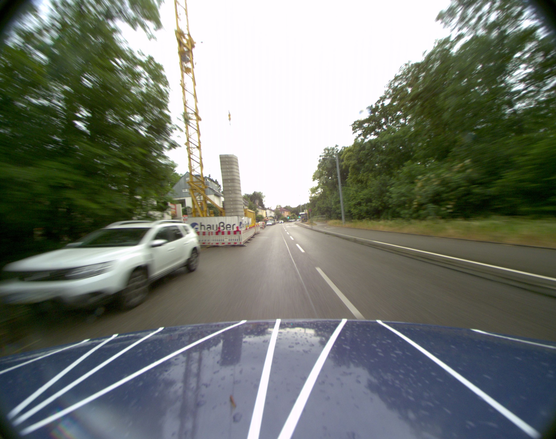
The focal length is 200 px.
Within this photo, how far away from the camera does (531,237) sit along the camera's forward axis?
6.00m

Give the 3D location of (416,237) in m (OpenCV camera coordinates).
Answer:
(7.37, 0.84, 10.48)

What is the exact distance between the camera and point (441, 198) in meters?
11.1

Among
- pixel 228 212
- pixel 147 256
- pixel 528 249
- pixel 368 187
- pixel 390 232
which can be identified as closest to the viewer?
pixel 147 256

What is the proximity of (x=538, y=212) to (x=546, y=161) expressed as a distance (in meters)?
2.13

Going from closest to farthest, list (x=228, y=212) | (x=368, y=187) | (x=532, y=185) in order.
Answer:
(x=532, y=185) < (x=228, y=212) < (x=368, y=187)

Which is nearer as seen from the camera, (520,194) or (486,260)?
(486,260)

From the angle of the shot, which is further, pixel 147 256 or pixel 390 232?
pixel 390 232

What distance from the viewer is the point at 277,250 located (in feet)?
34.3

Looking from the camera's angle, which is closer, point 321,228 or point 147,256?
point 147,256

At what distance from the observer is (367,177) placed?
22.7 metres

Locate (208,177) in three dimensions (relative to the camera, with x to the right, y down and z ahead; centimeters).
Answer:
(-1745, -1086, 4843)

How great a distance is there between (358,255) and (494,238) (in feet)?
15.3

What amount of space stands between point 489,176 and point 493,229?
433cm

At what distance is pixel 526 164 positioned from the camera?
750 centimetres

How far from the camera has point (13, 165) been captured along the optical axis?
250 inches

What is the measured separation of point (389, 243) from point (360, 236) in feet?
11.8

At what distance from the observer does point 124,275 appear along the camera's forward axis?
3.43 metres

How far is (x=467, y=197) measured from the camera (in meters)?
10.3

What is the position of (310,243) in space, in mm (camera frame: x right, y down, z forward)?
(2061, 1415, 12700)

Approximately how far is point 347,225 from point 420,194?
31.7ft

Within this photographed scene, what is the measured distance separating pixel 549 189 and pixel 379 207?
11508mm

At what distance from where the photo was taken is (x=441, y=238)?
9.06 metres
